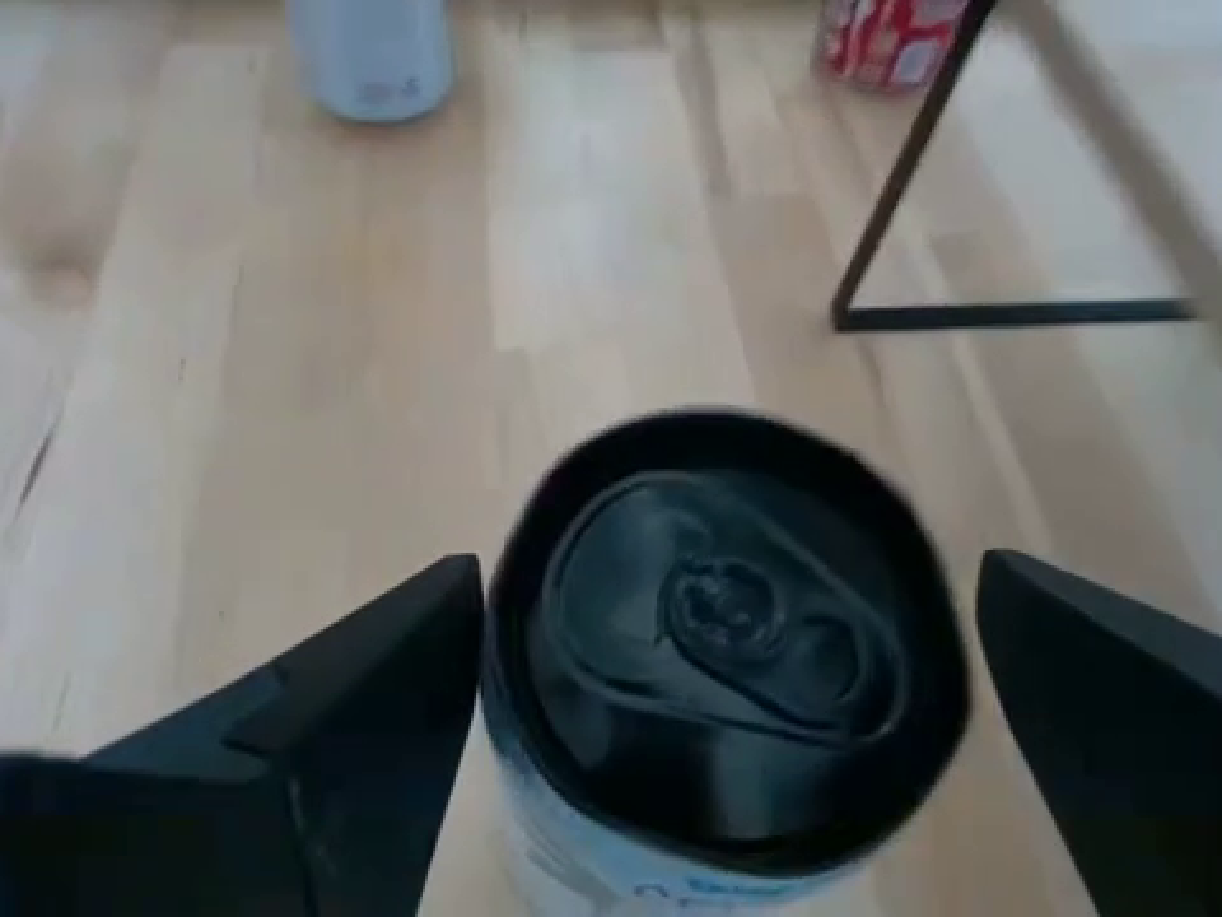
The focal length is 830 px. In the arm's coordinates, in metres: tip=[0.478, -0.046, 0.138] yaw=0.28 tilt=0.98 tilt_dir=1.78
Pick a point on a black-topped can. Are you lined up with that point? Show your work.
Black-topped can: at (729, 696)
Going straight down, the gripper lands at: (724, 600)
Gap right in the image ~ -0.003 m
Gap up in the image ~ -0.017 m
Image right, in the arm's axes = (cos(yaw), sin(yaw)) = (cos(0.28), sin(0.28)) = (0.961, 0.276)
Image up, in the arm's axes = (-sin(yaw), cos(yaw)) = (-0.276, 0.961)
Move = gap right * image right + gap up * image up = -0.003 * (0.961, 0.276) + (-0.017) * (-0.276, 0.961) = (0.002, -0.017) m
Target = tip + move = (0.478, -0.046) + (0.002, -0.017) = (0.480, -0.063) m
Length of the move = sqrt(0.002**2 + (-0.017)**2) = 0.017 m
Lined up (within 0.02 m)? 0.017 < 0.02, so yes
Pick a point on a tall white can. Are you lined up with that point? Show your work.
Tall white can: at (372, 42)
Going straight down, the gripper lands at: (724, 600)
Gap right in the image ~ -0.110 m
Gap up in the image ~ 0.275 m
Image right, in the arm's axes = (cos(yaw), sin(yaw)) = (cos(0.28), sin(0.28)) = (0.961, 0.276)
Image up, in the arm's axes = (-sin(yaw), cos(yaw)) = (-0.276, 0.961)
Move = gap right * image right + gap up * image up = -0.110 * (0.961, 0.276) + 0.275 * (-0.276, 0.961) = (-0.182, 0.234) m
Target = tip + move = (0.478, -0.046) + (-0.182, 0.234) = (0.296, 0.188) m
Length of the move = sqrt((-0.182)**2 + 0.234**2) = 0.296 m
Lined up (within 0.02 m)? 0.296 >= 0.02, so no
